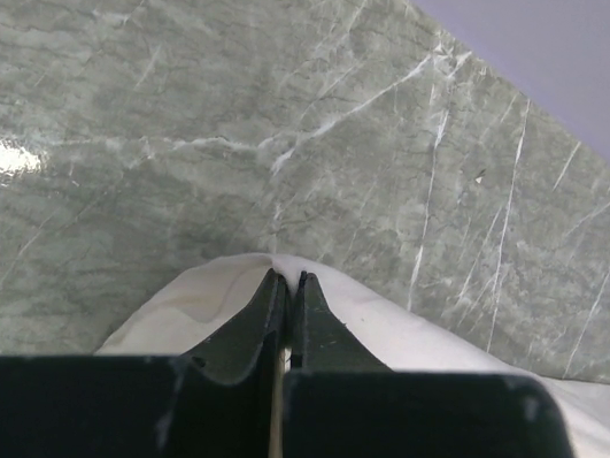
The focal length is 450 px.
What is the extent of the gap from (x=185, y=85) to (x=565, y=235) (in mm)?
397

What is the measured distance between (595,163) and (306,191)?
1.153 ft

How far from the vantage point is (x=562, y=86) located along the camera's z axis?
1.256 ft

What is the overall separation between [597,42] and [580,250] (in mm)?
232

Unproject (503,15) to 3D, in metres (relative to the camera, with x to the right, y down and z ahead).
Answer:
(0.146, -0.156, 0.324)

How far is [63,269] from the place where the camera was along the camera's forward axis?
0.239 m

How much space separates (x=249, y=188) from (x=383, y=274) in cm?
12.6

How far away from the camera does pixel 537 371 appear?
1.471 feet

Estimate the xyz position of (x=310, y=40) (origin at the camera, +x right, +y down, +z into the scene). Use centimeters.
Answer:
(0.4, -12.4, 29.6)

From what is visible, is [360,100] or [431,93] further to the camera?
[431,93]

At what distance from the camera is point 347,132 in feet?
1.034

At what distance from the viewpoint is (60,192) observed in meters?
0.235

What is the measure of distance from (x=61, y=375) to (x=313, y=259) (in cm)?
27.9

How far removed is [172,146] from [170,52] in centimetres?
5.3

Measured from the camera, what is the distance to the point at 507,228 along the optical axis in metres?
0.407

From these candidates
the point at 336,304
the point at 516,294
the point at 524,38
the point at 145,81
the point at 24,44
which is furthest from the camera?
the point at 516,294

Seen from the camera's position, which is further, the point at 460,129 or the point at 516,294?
the point at 516,294

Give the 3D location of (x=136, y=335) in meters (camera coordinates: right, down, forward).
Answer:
(-0.095, 0.060, 0.253)

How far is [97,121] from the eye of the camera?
240 mm

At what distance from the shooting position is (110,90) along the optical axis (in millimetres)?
242

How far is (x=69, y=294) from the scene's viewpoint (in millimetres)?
241

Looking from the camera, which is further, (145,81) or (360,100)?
(360,100)

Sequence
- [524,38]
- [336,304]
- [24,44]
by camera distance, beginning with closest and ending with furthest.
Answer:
[24,44] → [336,304] → [524,38]
